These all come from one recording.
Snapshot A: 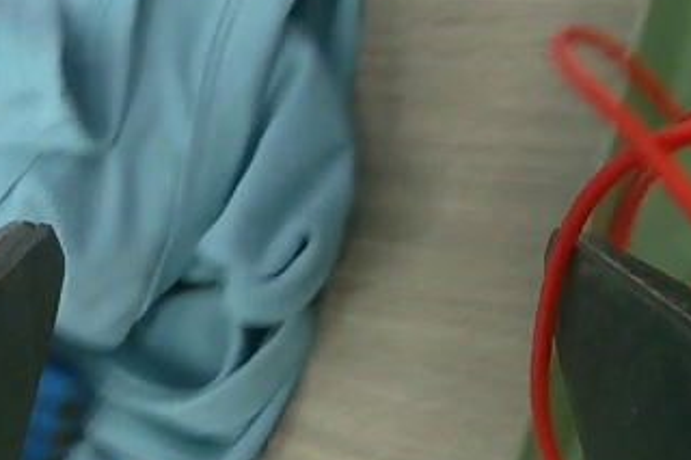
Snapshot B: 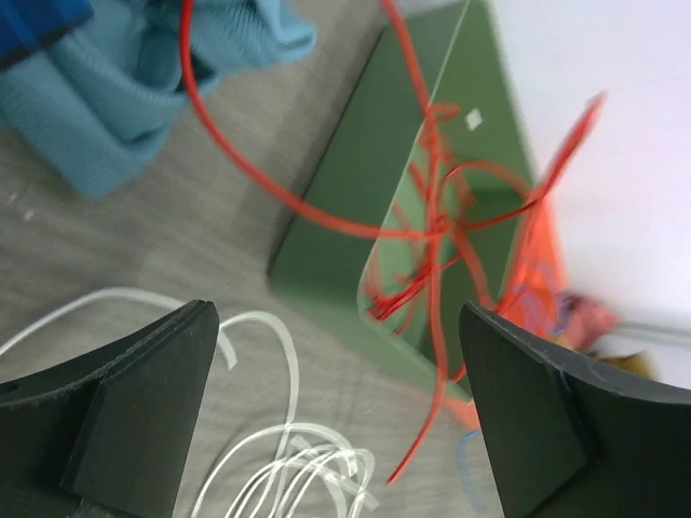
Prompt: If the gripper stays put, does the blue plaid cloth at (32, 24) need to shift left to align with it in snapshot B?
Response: No

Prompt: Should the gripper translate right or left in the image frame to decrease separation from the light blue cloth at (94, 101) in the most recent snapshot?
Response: Left

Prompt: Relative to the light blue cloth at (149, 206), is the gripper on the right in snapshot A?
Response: Yes

